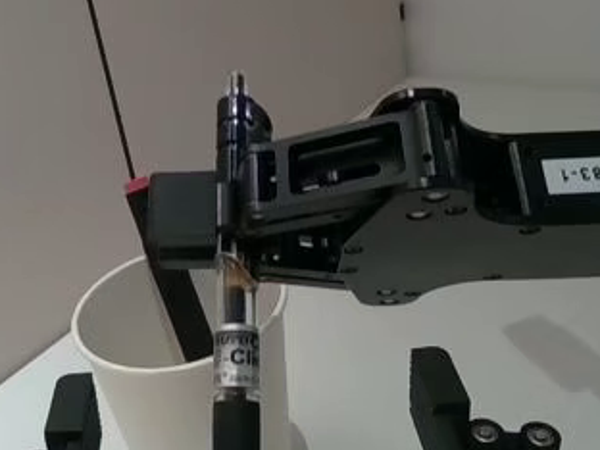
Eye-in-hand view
* **d(the pen holder @ x=183, y=404, the surface at x=356, y=139) (centimetres):** 15.2
* **the pen holder @ x=183, y=404 vs the surface at x=116, y=125 closest:** pen holder @ x=183, y=404
* **3D distance between the surface at x=454, y=443 and the surface at x=116, y=125 (centimetres):** 39.6
* **camera range to the surface at x=341, y=12 (centimetres):** 72.9
* **camera range to the surface at x=166, y=302 (centimetres):** 34.1
* **lens-to-surface at x=299, y=325 distance (centimetres):** 48.7
